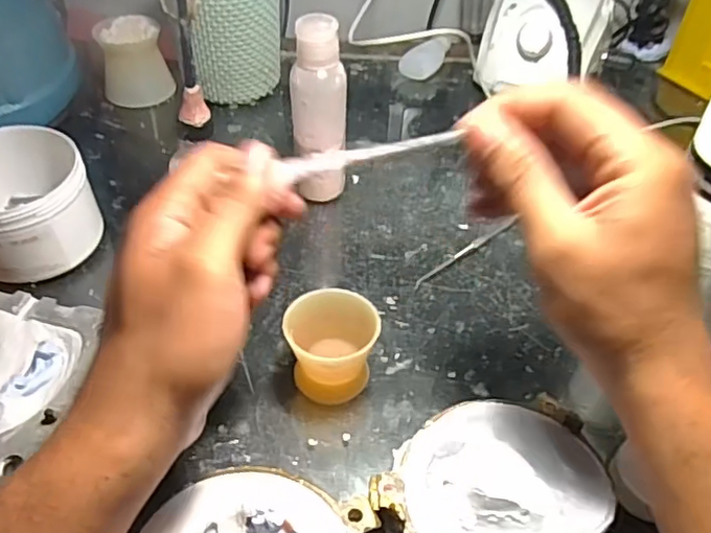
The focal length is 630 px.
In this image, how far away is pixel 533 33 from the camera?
0.576m

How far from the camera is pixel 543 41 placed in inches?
22.47

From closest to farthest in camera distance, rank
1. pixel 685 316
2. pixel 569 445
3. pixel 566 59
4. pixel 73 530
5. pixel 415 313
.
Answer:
pixel 73 530 → pixel 685 316 → pixel 569 445 → pixel 415 313 → pixel 566 59

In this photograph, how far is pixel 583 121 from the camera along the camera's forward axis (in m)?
0.258

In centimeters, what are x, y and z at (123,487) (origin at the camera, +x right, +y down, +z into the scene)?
(-8.7, 8.3, 22.6)

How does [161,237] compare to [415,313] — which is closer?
[161,237]

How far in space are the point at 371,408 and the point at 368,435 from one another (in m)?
0.018

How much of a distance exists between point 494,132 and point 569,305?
0.079m

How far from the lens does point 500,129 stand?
0.274 m

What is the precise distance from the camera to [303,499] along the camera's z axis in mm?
283

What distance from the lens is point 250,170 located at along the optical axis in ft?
0.898

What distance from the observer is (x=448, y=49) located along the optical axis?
0.654m

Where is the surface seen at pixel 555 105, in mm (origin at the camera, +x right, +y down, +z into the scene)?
(80, -62, 264)

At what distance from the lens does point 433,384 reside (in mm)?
374

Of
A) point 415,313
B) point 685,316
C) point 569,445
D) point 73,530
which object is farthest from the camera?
point 415,313

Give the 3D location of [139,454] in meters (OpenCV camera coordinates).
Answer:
(-0.081, 0.071, 0.227)

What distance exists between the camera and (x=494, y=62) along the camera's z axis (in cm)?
59.7

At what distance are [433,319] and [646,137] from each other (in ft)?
0.633

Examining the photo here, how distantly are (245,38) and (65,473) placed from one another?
1.384ft

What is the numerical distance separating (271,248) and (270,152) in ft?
0.136

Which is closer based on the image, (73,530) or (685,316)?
(73,530)

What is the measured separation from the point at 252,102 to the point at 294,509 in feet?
1.342

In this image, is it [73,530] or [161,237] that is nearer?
[73,530]
